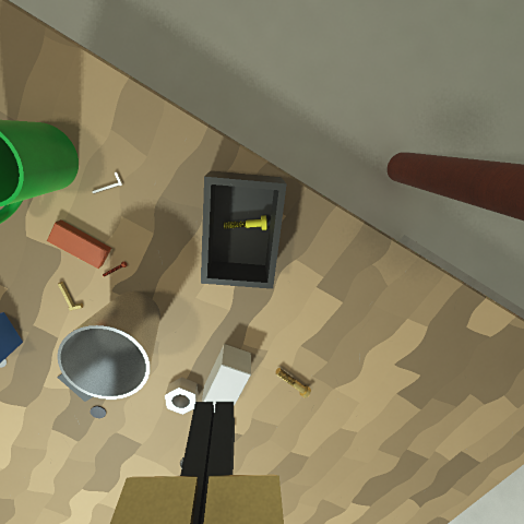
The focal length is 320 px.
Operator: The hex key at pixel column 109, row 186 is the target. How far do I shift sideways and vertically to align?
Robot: 13.2cm left / 3.8cm up
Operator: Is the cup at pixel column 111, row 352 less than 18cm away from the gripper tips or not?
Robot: No
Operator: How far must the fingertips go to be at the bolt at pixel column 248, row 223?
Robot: ~25.3cm
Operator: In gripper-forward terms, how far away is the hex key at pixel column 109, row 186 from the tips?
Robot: ~26.3cm
